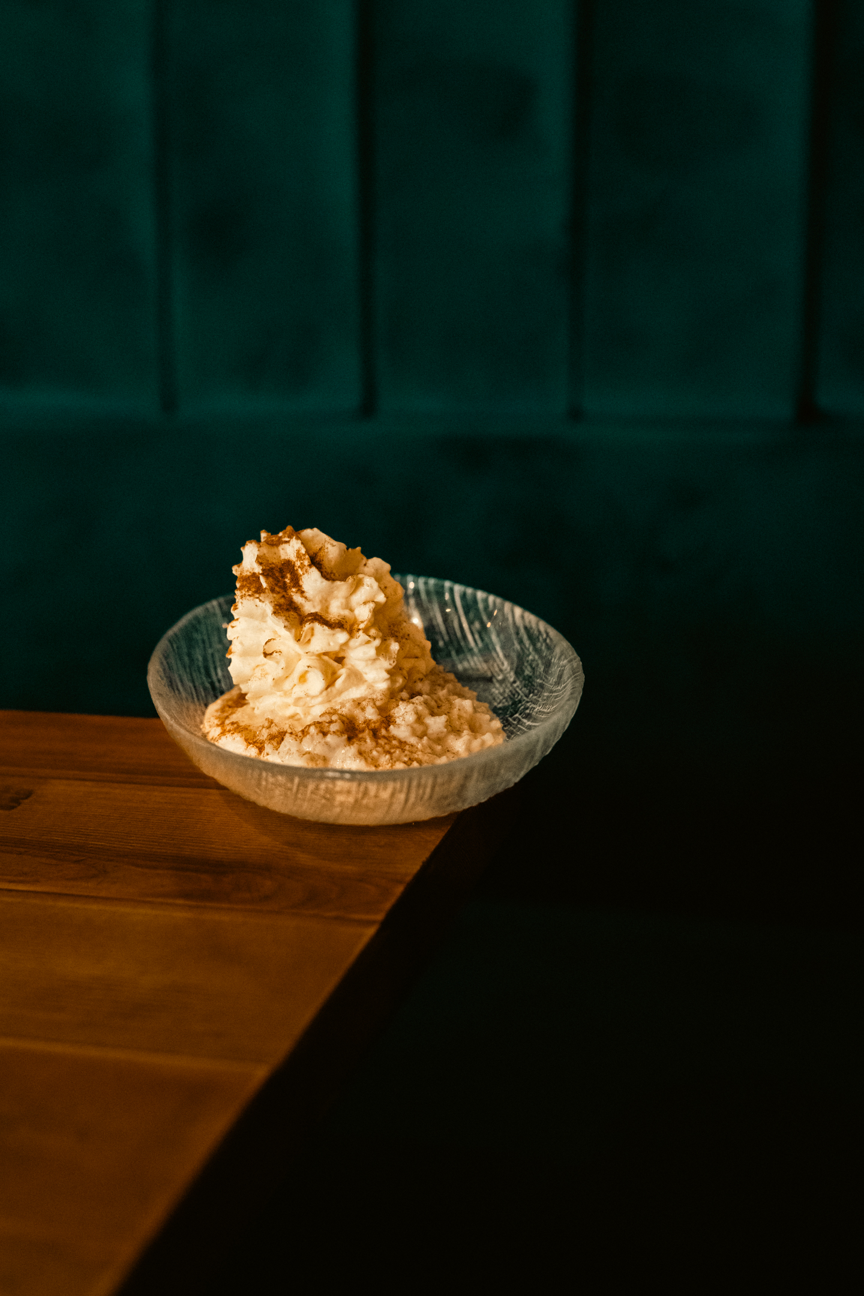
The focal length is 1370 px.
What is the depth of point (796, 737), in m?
0.678
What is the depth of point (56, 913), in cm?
41.9
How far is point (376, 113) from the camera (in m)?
0.669
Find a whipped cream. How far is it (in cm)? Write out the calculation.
Pixel: (337, 666)
Edges: (233, 570), (453, 757)
Span in pixels = √((453 − 233)² + (757 − 570)²) = 289 px
Physical span ≈ 10.1 cm
Distance = focal length × physical span / span in pixels = 1370 × 10.1 / 289 = 47.9 cm
